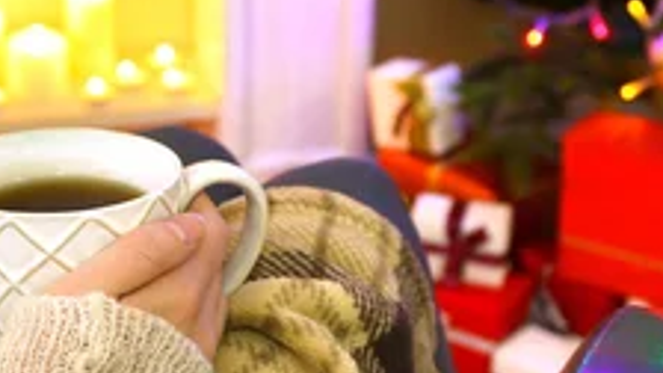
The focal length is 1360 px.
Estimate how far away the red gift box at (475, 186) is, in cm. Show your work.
Edges: (376, 159), (556, 181)
True span ≈ 24.4 cm
Span in the image = sqrt((556 - 376)^2 + (181 - 159)^2) = 181 px
Distance from the camera = focal length * true span / span in the image = 1360 * 24.4 / 181 = 183.3 cm
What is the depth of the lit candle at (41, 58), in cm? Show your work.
Edges: (36, 23), (36, 102)
True span ≈ 11.6 cm
Span in the image = 102 - 23 = 79 px
Distance from the camera = focal length * true span / span in the image = 1360 * 11.6 / 79 = 199.7 cm
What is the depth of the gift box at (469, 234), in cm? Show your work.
Edges: (412, 216), (514, 216)
True span ≈ 12.7 cm
Span in the image = 514 - 412 = 102 px
Distance from the camera = focal length * true span / span in the image = 1360 * 12.7 / 102 = 169.3 cm
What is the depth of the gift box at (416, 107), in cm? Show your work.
Edges: (368, 116), (463, 116)
True span ≈ 12.9 cm
Span in the image = 463 - 368 = 95 px
Distance from the camera = focal length * true span / span in the image = 1360 * 12.9 / 95 = 184.7 cm
